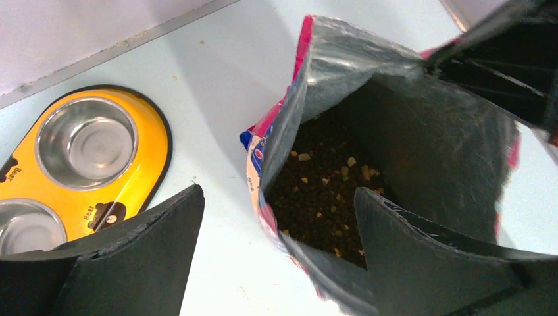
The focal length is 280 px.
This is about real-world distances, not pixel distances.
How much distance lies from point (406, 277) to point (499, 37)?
117mm

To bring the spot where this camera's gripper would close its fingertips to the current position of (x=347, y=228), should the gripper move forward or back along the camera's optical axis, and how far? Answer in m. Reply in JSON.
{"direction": "forward", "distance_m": 0.211}

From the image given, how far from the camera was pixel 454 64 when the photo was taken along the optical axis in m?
0.160

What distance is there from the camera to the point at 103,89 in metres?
0.459

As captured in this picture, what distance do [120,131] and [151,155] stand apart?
0.243 ft

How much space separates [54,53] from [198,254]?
388 mm

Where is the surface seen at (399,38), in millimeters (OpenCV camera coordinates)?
(224, -228, 534)

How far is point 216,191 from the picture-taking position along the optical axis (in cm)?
45.5

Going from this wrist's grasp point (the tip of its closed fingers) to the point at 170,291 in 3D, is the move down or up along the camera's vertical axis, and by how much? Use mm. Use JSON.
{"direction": "down", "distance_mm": 33}

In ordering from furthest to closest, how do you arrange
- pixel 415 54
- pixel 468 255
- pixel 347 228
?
1. pixel 347 228
2. pixel 415 54
3. pixel 468 255

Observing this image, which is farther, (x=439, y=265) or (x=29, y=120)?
(x=29, y=120)

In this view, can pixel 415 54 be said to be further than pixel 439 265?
Yes

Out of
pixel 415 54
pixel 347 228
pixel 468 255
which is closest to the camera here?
pixel 468 255

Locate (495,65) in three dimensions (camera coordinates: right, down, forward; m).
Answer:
(0.108, -0.047, 0.142)

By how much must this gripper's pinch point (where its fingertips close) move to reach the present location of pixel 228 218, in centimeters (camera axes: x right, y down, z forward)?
(-8.2, 7.7, 30.1)

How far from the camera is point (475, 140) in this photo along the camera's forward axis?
17.9 cm

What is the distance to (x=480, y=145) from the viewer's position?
176mm

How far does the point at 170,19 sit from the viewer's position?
50.0 cm

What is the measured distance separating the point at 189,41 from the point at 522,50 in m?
0.483

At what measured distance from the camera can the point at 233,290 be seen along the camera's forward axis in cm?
43.3

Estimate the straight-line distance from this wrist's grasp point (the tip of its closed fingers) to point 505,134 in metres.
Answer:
0.134

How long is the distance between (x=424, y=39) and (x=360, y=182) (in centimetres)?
35.2

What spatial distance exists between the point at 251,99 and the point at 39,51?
1.074 feet

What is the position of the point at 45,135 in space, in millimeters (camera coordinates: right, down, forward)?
(-341, -34, 403)

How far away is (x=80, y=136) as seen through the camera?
439mm

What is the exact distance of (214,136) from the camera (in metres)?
0.470

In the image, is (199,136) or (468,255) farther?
(199,136)
